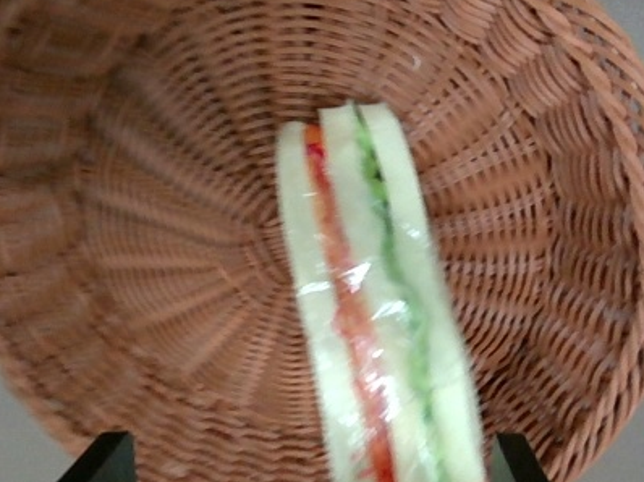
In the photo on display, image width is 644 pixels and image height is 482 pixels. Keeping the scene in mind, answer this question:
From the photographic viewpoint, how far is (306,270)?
213 millimetres

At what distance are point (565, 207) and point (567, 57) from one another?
2.89 inches

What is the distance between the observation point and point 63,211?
298 millimetres

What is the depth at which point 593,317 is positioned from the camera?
0.243 metres

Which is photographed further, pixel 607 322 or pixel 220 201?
pixel 220 201

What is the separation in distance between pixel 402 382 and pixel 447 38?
0.440 feet

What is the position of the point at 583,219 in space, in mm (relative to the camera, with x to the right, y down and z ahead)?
(104, -9, 243)

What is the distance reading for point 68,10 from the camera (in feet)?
0.790

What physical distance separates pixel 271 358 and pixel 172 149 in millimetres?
109

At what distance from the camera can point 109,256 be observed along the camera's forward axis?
12.14 inches

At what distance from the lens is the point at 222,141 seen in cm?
27.4

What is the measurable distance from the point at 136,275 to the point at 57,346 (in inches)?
1.94

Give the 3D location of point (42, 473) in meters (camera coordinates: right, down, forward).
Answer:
(-0.169, 0.141, 0.392)

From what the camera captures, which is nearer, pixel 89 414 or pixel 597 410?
pixel 597 410

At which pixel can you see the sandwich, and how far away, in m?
(376, 348), 0.198 m

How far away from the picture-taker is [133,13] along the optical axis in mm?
252

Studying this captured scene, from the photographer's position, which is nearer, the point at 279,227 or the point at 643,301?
the point at 643,301

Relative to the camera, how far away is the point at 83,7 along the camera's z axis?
0.242 metres
